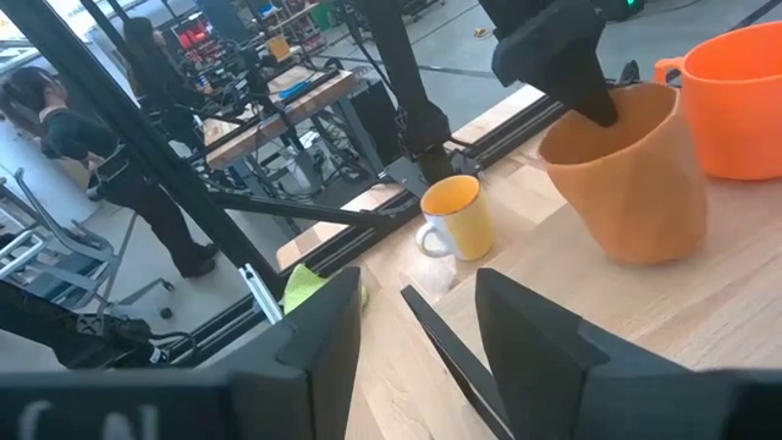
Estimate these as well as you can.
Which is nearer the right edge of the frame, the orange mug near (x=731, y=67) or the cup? the orange mug
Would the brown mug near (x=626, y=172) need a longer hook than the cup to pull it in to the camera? no
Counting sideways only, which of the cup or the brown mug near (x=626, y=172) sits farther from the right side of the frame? the cup
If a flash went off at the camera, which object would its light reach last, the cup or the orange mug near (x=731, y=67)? the cup
